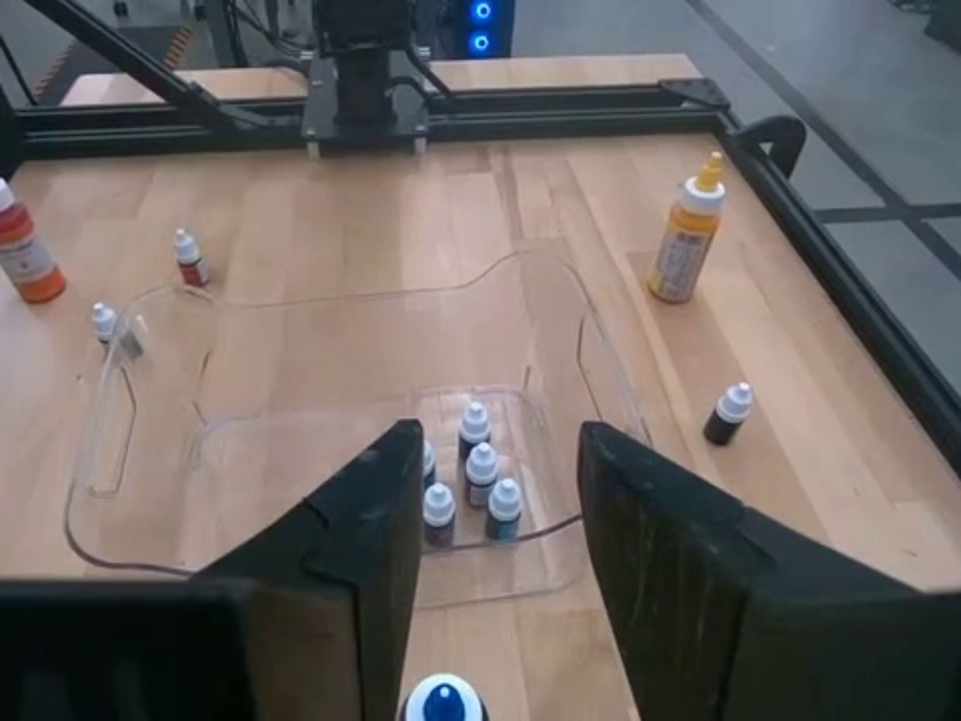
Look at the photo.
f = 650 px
**To centre the taller orange bottle at x=3, y=219 in the photo, should the taller orange bottle at x=3, y=219 be slid right or left, as seen from the camera?**
right

**In this photo, which way should my eyes move to go from the taller orange bottle at x=3, y=219 to the small bottle at x=697, y=209, right or left?**
right

